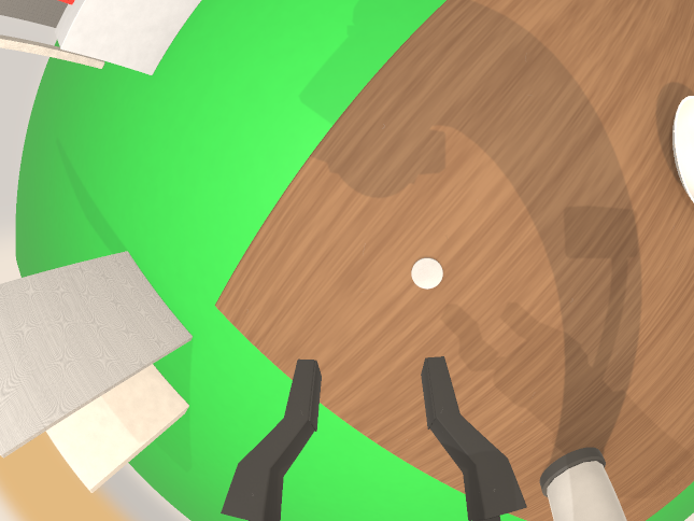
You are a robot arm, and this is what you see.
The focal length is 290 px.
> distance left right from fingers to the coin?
right: 4.7 centimetres
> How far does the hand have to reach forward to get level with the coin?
roughly 10.6 centimetres
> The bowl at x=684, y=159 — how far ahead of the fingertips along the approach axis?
roughly 10.6 centimetres
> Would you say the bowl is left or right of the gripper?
right
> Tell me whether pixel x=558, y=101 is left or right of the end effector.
right
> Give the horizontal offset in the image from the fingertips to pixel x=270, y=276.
left: 9.2 centimetres
